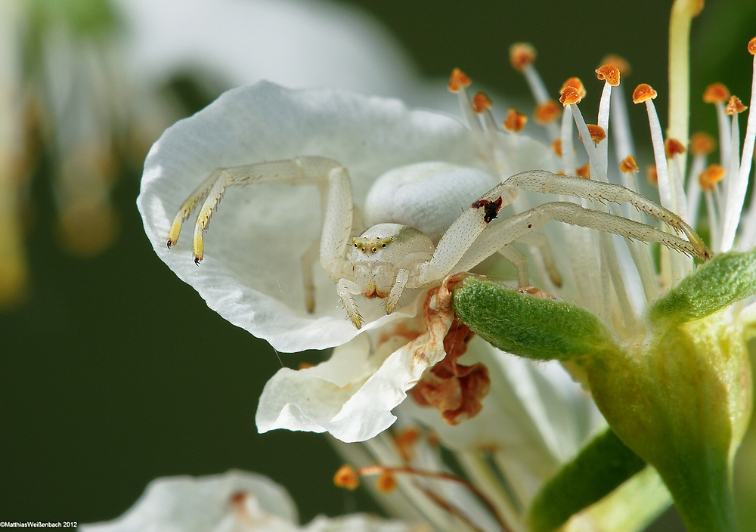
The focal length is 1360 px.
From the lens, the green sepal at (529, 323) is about 3.3cm away.
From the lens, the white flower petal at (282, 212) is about 4.0cm away.
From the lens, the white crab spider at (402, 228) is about 3.8cm away.
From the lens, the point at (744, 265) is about 3.3cm away.
